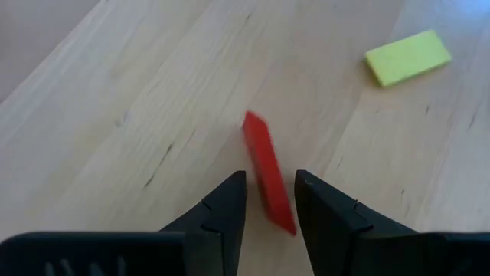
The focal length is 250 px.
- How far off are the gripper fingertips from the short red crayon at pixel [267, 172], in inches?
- approx. 0.6 in
